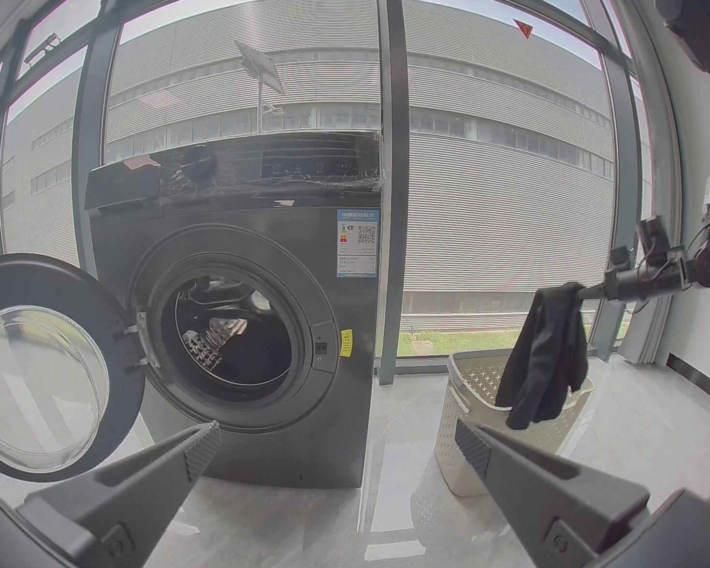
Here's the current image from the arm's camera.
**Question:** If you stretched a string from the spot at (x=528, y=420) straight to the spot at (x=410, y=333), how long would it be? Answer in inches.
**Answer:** 29.8 in

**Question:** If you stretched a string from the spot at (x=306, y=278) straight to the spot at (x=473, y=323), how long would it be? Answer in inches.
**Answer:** 40.7 in

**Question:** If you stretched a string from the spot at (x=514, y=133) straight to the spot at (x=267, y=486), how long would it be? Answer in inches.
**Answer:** 64.5 in

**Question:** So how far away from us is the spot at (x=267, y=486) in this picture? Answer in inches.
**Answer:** 21.5 in

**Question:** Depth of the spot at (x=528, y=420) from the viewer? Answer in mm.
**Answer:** 407 mm

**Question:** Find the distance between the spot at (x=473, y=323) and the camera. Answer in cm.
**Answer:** 117.8 cm

